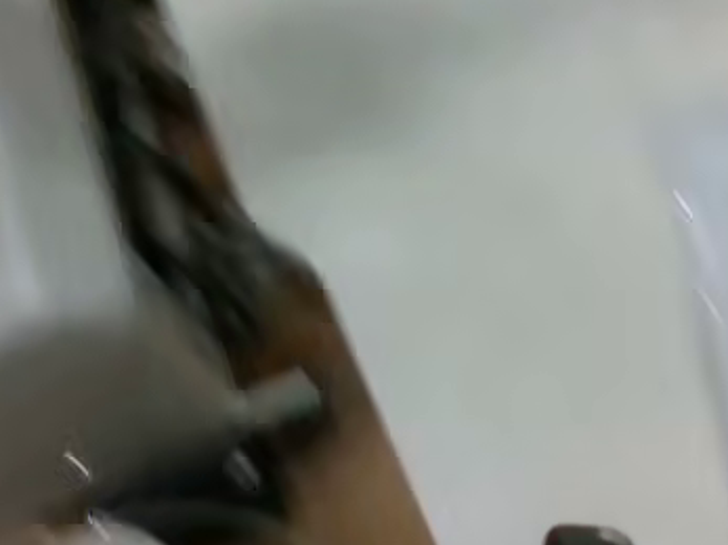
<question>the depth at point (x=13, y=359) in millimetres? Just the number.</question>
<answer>1076</answer>
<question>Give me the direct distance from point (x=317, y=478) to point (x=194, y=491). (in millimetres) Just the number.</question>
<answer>144</answer>
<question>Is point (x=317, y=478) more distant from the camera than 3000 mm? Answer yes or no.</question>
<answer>No</answer>
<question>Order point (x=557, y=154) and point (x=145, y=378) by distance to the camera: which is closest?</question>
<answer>point (x=557, y=154)</answer>
